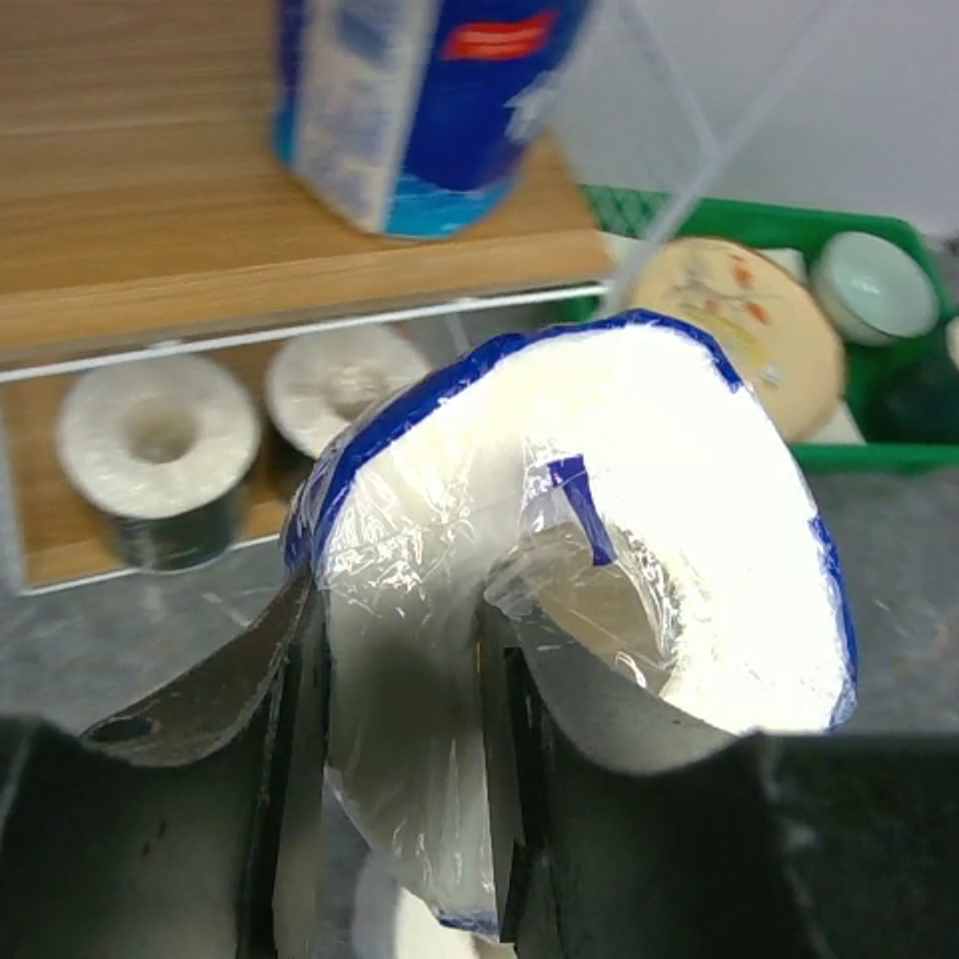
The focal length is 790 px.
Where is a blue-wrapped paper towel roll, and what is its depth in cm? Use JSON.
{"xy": [414, 104], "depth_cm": 26.0}
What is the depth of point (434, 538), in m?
0.131
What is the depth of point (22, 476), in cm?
48.7
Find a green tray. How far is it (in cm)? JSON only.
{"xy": [756, 224], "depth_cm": 69.1}
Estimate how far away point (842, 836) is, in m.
0.031
